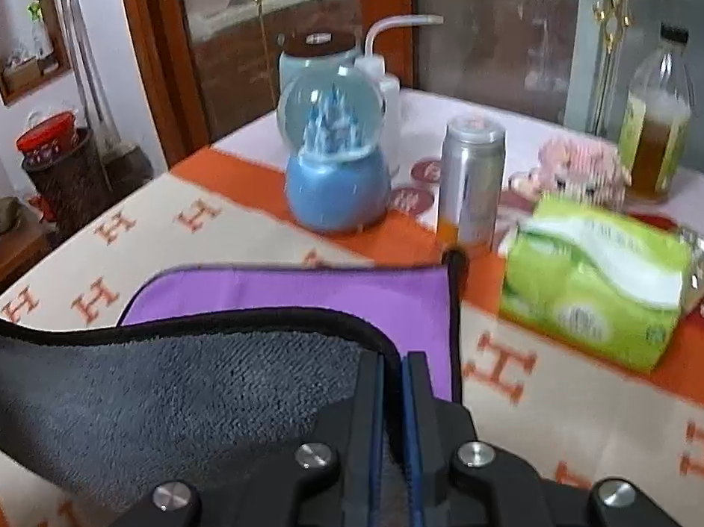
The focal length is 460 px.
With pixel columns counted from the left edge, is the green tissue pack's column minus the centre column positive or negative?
Positive
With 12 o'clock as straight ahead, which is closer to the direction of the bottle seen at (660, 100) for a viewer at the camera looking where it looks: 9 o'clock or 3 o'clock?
3 o'clock
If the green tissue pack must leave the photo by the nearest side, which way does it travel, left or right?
Right
